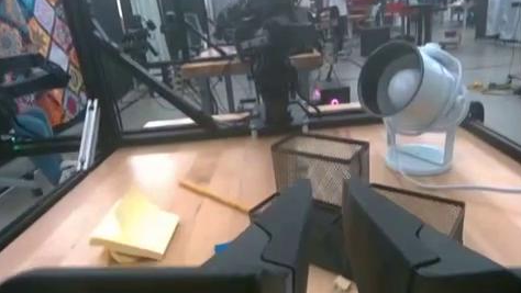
Q: Distance the end effector must still advance to draw level with the organizer located at (324, 166)?
(A) 17.1 cm (B) 26.2 cm (C) 40.1 cm
A: (B) 26.2 cm
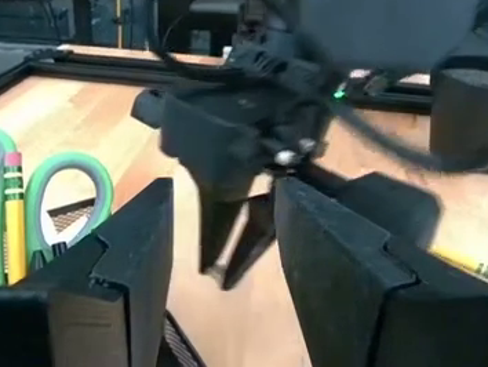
Q: Distance the end effector must still advance to draw level with the pencil located at (14, 221)?
(A) 5.9 cm (B) 22.5 cm (C) 11.6 cm (D) 43.9 cm
A: (A) 5.9 cm
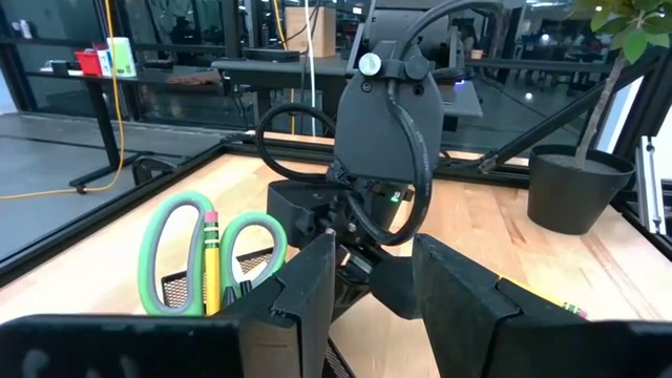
Q: Distance the end effector must still advance to draw level with the yellow pencil located at (211, 261)?
(A) 6.0 cm (B) 10.2 cm (C) 17.5 cm (D) 29.8 cm
A: (A) 6.0 cm
